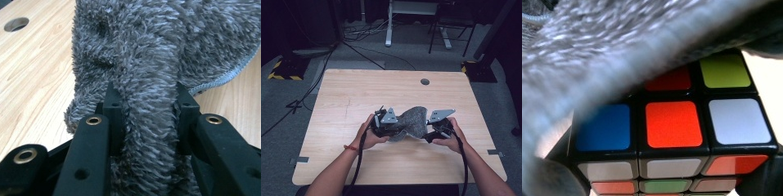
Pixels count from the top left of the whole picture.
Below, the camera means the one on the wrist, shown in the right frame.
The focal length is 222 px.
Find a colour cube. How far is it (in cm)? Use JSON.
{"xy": [675, 127], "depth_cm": 6.6}
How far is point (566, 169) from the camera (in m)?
0.067
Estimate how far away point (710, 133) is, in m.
0.065
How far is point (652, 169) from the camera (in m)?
0.069
